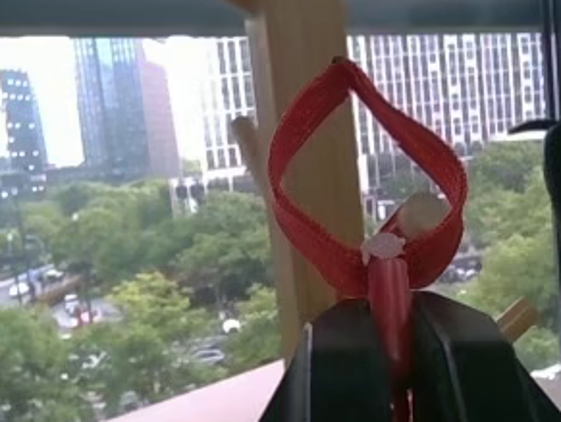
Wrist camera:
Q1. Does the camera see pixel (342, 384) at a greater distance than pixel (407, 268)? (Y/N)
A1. N

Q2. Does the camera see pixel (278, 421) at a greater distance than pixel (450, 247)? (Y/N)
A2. N

